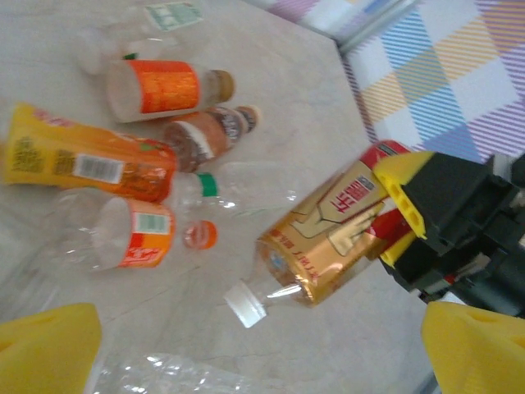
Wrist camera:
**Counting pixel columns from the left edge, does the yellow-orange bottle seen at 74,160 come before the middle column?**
yes

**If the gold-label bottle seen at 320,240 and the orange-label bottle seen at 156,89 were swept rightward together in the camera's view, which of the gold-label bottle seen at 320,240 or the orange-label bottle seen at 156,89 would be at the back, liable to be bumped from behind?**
the orange-label bottle

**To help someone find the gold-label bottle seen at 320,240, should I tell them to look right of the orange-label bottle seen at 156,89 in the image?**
yes

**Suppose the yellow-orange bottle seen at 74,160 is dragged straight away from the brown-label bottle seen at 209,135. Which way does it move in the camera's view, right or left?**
left

